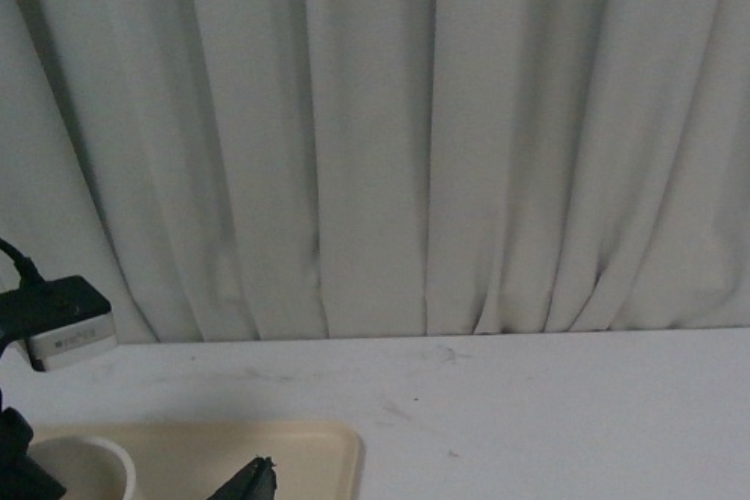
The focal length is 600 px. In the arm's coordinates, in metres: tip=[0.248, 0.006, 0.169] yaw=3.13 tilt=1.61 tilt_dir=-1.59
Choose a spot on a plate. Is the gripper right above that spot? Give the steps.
Plate: pixel (317, 485)
Going straight down, the gripper lands: below the image
Error right in the image ≈ -0.107 m
Error up in the image ≈ 0.261 m
Image right, in the arm's axes = (cos(yaw), sin(yaw)) = (cos(3.13), sin(3.13)) = (-1.000, 0.012)
Image up, in the arm's axes = (-sin(yaw), cos(yaw)) = (-0.012, -1.000)
Move = error right × image right + error up × image up = -0.107 × (-1.000, 0.012) + 0.261 × (-0.012, -1.000) = (0.104, -0.262) m
New position = tip + move = (0.248, 0.006) + (0.104, -0.262) = (0.352, -0.256) m
Length of the move = √(0.104² + (-0.262)²) = 0.282 m
Lined up (within 0.02 m)? 0.282 ≥ 0.02, so no
